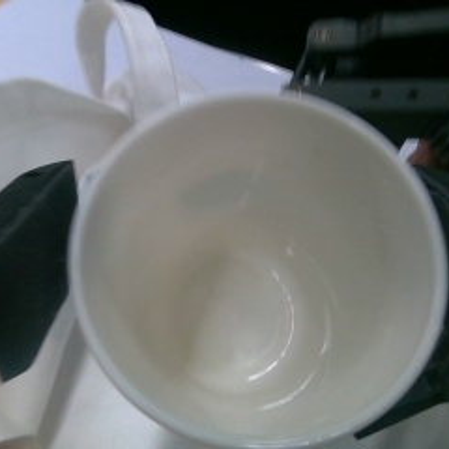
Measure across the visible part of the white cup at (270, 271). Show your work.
Actual size: about 7.7 cm
Edge pixels: (72, 271), (446, 271)
Apparent size = 446 - 72 = 374 px
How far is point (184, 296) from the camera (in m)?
0.13
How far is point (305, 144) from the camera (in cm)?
10.1
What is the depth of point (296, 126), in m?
0.10
